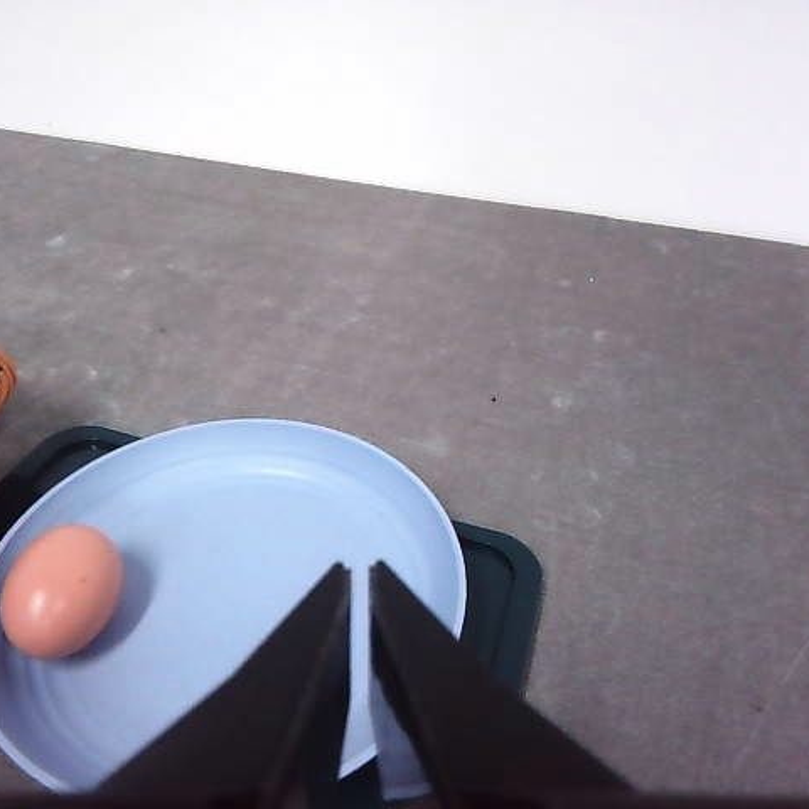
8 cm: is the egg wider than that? Nope
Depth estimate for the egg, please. 29.0 cm
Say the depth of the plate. 37.3 cm
